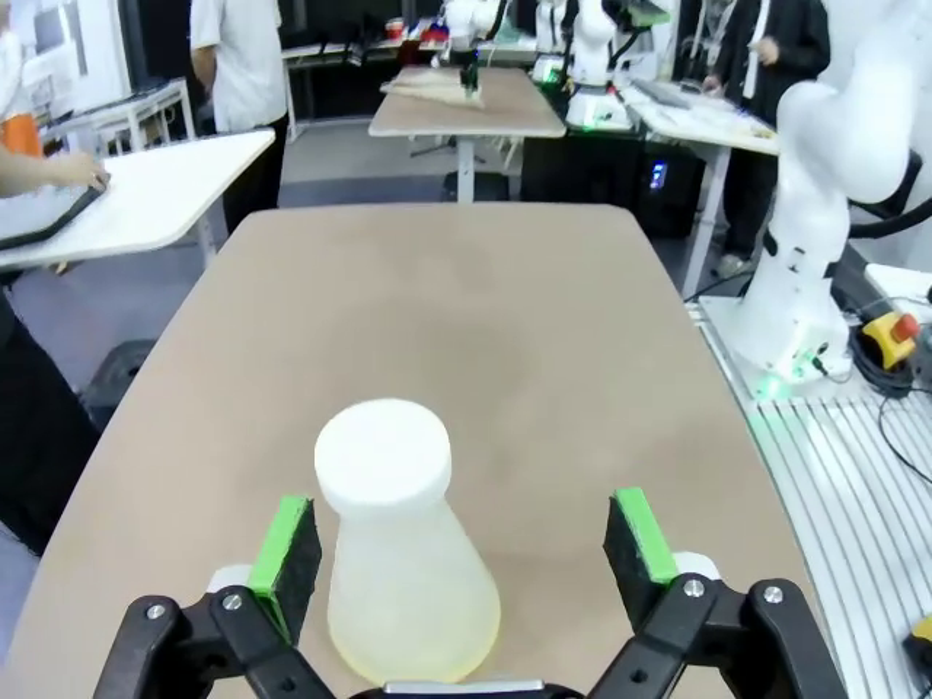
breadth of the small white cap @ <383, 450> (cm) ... 5.1
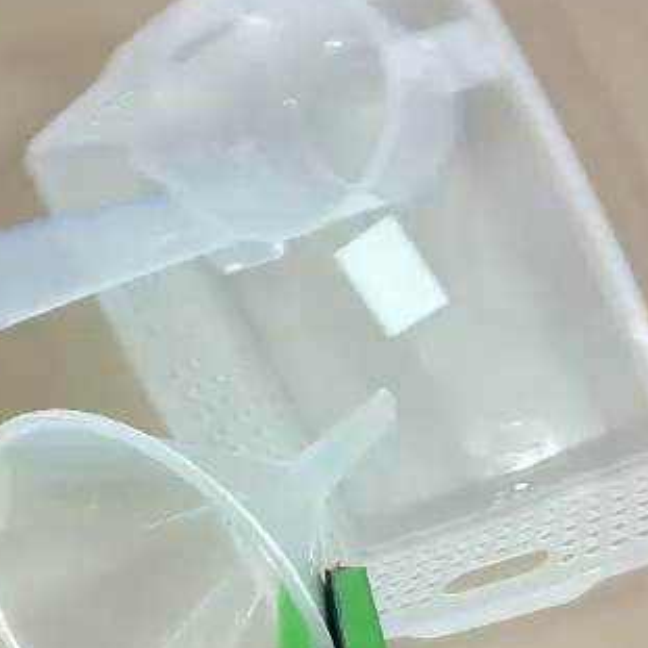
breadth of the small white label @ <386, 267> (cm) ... 3.7
